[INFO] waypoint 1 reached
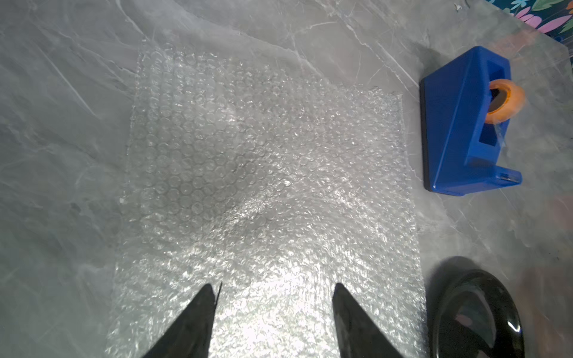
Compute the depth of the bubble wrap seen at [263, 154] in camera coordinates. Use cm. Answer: 19.6 centimeters
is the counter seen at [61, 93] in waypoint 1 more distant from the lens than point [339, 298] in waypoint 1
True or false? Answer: True
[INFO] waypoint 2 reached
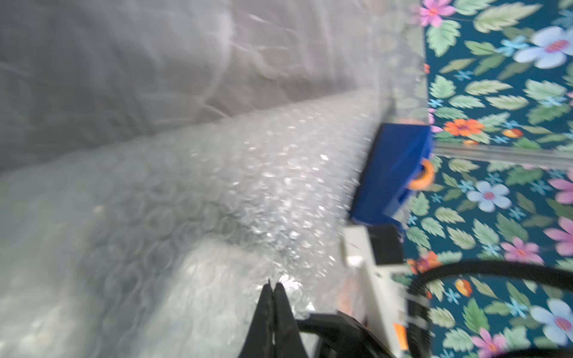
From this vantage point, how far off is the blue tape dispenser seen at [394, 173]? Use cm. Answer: 27.3 centimeters
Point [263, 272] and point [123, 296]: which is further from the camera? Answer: Point [263, 272]
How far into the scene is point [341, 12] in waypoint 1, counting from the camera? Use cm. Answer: 26.2 centimeters
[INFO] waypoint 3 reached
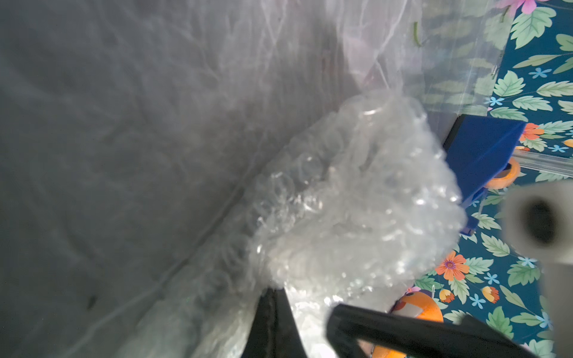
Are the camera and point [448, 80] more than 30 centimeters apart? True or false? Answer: False
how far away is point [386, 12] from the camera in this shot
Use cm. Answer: 10.0 centimeters
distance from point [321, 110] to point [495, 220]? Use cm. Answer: 84.0 centimeters
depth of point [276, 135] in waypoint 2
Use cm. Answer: 15.7 centimeters
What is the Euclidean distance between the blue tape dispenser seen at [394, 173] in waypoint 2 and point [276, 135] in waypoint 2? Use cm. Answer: 19.8 centimeters
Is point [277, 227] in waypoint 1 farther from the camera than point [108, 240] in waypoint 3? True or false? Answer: True
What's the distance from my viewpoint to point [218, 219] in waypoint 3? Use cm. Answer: 7.3 centimeters
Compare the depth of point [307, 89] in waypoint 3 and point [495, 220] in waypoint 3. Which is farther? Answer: Point [495, 220] in waypoint 3
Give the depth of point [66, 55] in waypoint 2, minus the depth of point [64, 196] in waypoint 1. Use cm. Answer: -7.1 centimeters
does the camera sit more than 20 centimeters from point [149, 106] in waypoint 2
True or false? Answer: False
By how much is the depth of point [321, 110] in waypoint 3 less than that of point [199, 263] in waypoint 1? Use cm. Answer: 7.7 centimeters
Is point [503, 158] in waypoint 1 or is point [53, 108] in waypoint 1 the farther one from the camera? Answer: Point [503, 158] in waypoint 1
